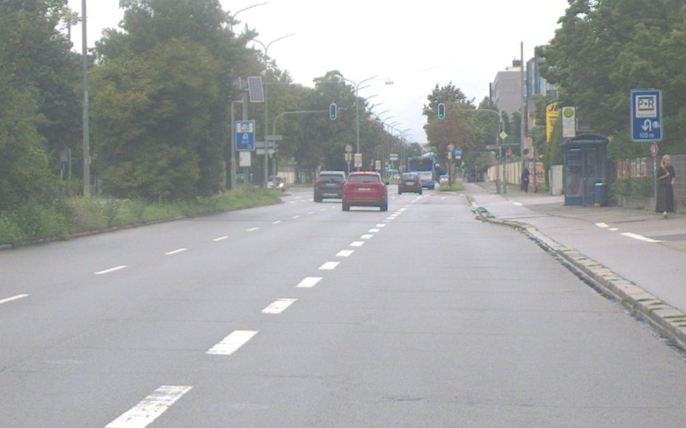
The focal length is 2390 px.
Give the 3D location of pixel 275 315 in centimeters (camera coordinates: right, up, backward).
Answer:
(-73, -110, -2581)

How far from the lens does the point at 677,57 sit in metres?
68.3

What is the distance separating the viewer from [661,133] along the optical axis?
73112 millimetres

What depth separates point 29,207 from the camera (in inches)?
1907

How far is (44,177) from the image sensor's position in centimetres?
4909

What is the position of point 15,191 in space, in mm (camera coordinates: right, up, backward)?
(-6524, 444, -47466)

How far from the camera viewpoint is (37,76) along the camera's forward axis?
4891 cm

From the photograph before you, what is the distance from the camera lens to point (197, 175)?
78860mm

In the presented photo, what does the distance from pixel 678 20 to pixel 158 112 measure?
57.4 ft

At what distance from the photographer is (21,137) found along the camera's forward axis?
45844 mm

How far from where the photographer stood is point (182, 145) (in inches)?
3139

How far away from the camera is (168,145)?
7983 cm

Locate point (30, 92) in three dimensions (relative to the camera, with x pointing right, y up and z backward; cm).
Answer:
(-613, 237, -4668)

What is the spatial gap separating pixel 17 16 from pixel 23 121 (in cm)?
215
